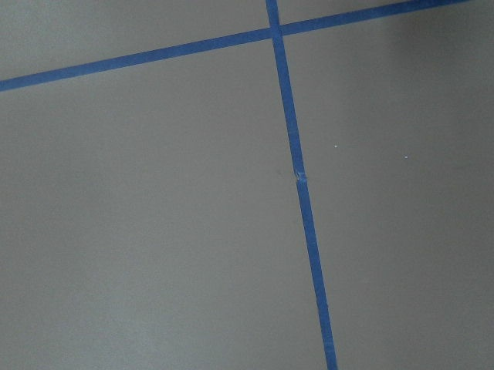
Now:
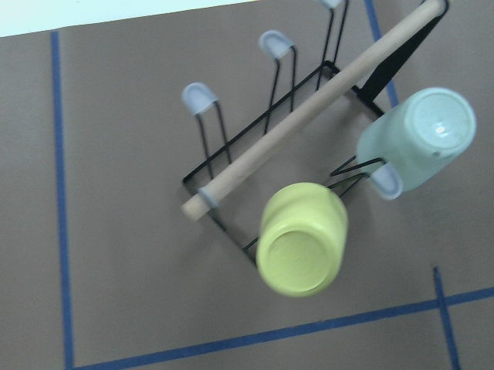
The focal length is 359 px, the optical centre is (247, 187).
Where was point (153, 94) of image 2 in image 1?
out of view
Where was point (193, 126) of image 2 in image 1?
out of view
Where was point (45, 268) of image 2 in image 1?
out of view
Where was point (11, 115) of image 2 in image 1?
out of view
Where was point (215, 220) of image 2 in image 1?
out of view
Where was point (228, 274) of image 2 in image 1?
out of view
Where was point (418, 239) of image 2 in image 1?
out of view
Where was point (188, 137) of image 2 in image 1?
out of view
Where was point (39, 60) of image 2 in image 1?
out of view
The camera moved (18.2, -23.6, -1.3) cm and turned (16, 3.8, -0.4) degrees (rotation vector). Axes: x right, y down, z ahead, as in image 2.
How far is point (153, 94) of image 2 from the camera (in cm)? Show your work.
Match in image 1: out of view, so can't triangulate
Estimated depth ≈ 43.4 cm
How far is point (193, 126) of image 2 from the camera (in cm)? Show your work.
Match in image 1: out of view, so can't triangulate
Estimated depth ≈ 42.6 cm
